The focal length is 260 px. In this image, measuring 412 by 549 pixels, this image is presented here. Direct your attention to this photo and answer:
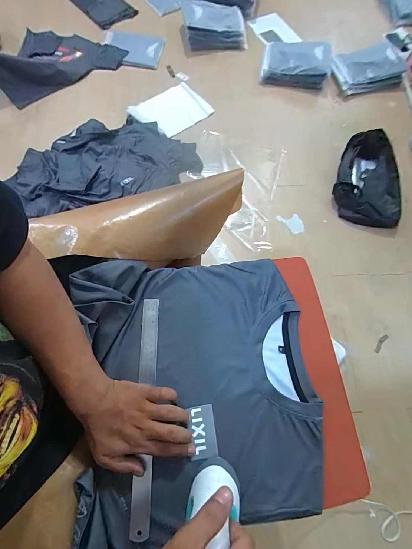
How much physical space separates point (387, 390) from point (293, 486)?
2.421ft

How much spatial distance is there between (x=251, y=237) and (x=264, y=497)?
0.86 m

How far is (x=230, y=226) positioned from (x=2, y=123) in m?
1.34

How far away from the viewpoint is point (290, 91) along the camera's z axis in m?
1.41

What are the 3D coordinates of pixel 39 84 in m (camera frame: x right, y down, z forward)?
(-0.836, -0.948, 1.314)

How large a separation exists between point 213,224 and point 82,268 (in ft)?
0.96

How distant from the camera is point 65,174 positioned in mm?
1123

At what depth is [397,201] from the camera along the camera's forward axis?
3.550 ft

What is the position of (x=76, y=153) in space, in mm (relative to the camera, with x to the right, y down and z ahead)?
(-564, -526, 1138)

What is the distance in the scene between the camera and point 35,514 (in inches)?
12.18

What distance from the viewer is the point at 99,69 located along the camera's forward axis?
56.10 inches

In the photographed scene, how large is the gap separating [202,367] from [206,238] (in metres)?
0.29

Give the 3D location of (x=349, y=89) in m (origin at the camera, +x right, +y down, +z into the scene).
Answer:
(0.730, -0.939, 1.358)

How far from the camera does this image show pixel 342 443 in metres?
0.38

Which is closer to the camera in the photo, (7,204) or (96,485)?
(7,204)

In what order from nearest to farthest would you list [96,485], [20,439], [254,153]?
[20,439] → [96,485] → [254,153]

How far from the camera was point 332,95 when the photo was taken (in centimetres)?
135.7

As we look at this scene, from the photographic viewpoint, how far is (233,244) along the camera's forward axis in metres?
1.09

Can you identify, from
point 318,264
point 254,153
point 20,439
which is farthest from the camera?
point 254,153

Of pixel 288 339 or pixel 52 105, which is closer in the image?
pixel 288 339

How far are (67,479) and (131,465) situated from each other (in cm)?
9.0

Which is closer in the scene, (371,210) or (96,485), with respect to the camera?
(96,485)

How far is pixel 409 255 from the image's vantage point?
103.8 cm
